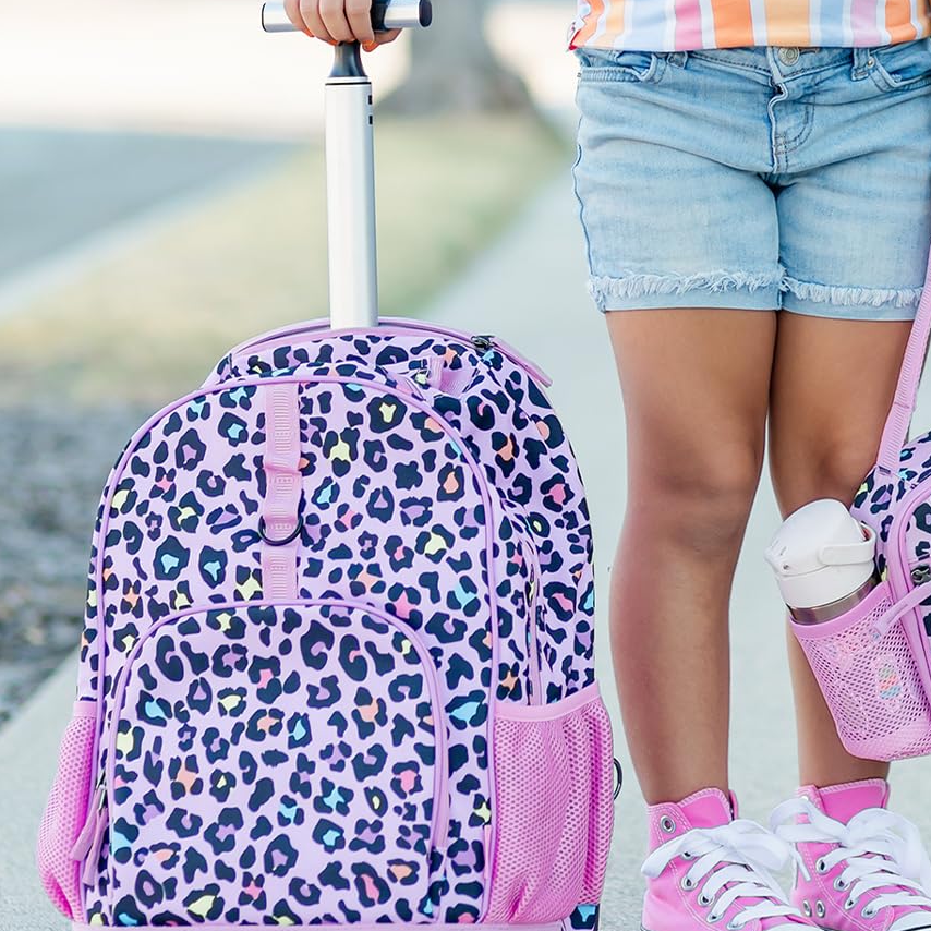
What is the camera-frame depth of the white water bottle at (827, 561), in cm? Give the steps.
Edges: (820, 500), (820, 622)
Real span across the line of sight: about 12.4 cm
Span in pixels = 622 - 500 = 122 px
Focal length: about 2630 px
Distance = focal length * real span / span in pixels = 2630 * 12.4 / 122 = 267.3 cm
